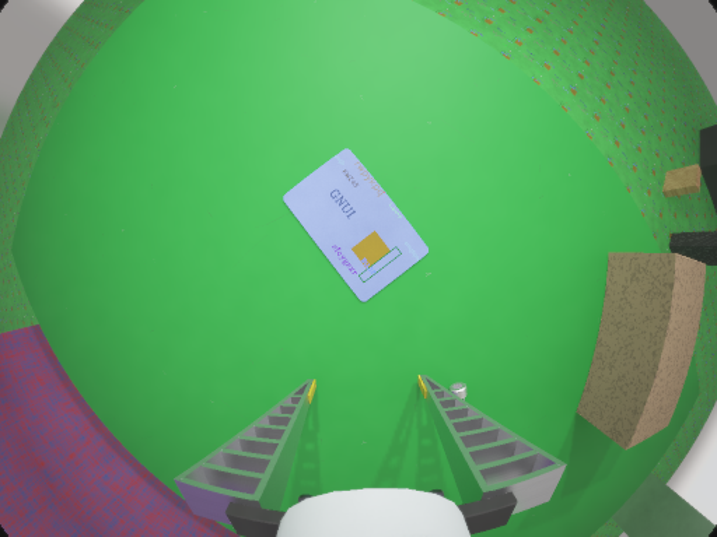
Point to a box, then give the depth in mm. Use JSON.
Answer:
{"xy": [640, 343], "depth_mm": 120}

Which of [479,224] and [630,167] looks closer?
[479,224]

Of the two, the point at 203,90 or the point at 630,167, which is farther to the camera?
the point at 630,167

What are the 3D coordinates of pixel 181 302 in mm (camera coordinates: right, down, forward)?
(-132, 26, 174)

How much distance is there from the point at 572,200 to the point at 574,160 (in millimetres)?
37

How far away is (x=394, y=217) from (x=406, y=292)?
0.05m

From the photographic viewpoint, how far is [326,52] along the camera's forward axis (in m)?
0.16

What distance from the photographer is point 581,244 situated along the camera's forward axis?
6.58 inches

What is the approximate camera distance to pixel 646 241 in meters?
0.17

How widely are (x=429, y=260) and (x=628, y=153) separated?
157.8cm

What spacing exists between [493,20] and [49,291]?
1684 millimetres

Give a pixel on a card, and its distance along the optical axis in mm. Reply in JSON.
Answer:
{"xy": [356, 224], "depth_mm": 169}

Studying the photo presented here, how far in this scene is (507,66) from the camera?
161mm

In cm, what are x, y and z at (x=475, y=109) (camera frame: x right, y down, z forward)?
(8.5, -11.6, 16.4)

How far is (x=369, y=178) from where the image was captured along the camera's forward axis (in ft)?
0.55

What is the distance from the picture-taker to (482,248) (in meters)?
0.17

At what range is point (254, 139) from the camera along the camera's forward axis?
0.17m

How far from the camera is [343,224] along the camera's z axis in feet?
0.55
